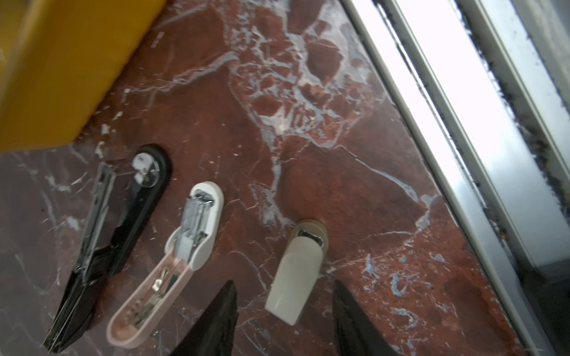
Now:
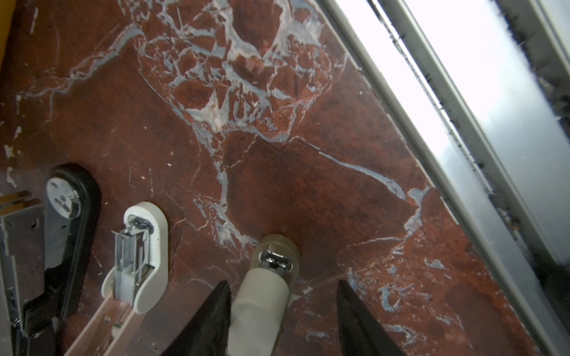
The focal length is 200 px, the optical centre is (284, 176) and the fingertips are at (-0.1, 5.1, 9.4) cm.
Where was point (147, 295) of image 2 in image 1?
[199, 256]
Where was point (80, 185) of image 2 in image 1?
[161, 161]
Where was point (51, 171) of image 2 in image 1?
[137, 148]
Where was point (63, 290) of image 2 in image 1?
[119, 248]
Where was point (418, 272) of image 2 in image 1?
[424, 263]
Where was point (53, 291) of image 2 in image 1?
[112, 247]
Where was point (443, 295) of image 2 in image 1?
[442, 285]
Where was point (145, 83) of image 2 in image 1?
[231, 93]
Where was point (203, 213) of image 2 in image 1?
[255, 196]
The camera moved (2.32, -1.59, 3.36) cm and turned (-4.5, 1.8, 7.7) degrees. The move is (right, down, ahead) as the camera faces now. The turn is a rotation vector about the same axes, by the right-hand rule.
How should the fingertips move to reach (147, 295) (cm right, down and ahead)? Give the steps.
Same point in image 1: (199, 256)
Lens distortion: small
Without the rotation = (199, 256) rotated by (4.5, -1.8, -7.7) degrees = (204, 250)
Shift in x = 204 - 147 = 57 px
Pixels from centre = 204 - 284 = -80 px
Depth = (focal length * move right - pixels from centre * move ahead) / shift = (200 * 2.32 - (-80) * 3.36) / 57 = (464 - (-268.8)) / 57 = 732.8 / 57 = 12.9 cm
Right of the camera: about -8.9 cm
Down from the camera: about 7.2 cm
Offset = (right, down, depth) - fingertips = (-8.9, 7.2, 12.9) - (-0.1, 5.1, 9.4) = (-8.8, 2.1, 3.5) cm
Between the fingers? no
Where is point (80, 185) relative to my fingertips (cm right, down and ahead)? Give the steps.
Same point in image 1: (161, 161)
Lens distortion: small
Without the rotation = (161, 161) rotated by (4.5, -1.8, -7.7) degrees = (149, 162)
Shift in x = 149 - 80 = 69 px
Pixels from centre = 149 - 284 = -135 px
Depth = (focal length * move right - pixels from centre * move ahead) / shift = (200 * 2.32 - (-135) * 3.36) / 69 = (464 - (-453.6)) / 69 = 917.6 / 69 = 13.3 cm
Right of the camera = (x - centre x) * depth / focal length = (80 - 284) * 13.3 / 200 = -13.6 cm
Down from the camera = (y - centre y) * depth / focal length = (185 - 176) * 13.3 / 200 = 0.6 cm
Offset = (right, down, depth) - fingertips = (-13.6, 0.6, 13.3) - (-0.1, 5.1, 9.4) = (-13.5, -4.5, 3.9) cm
Between the fingers? no
